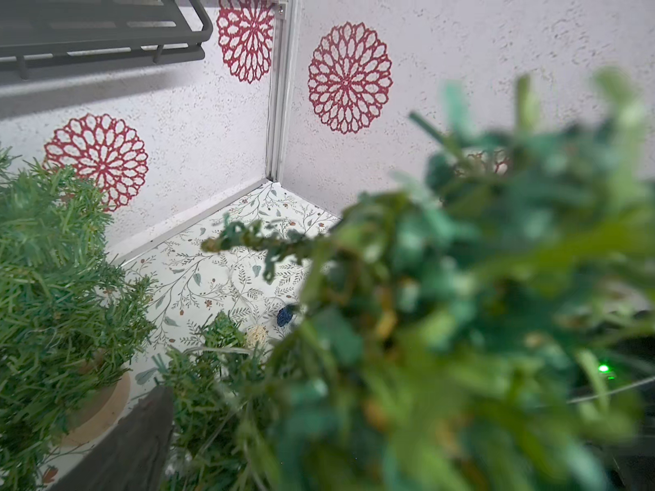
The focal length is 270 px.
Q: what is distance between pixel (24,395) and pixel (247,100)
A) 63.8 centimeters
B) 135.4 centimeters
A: A)
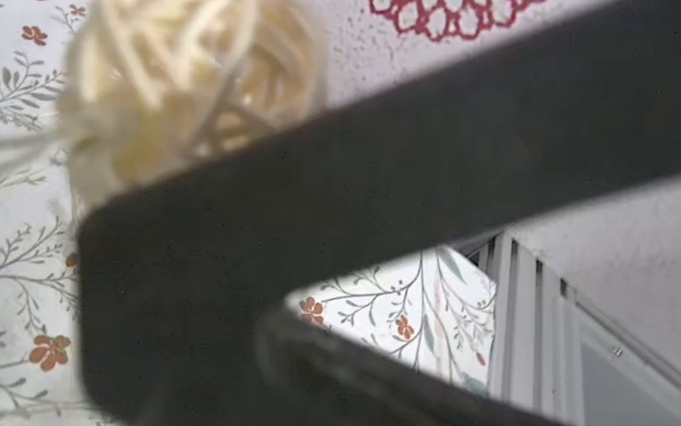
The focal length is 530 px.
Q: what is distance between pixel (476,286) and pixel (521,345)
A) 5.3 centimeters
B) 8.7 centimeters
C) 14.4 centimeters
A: A)
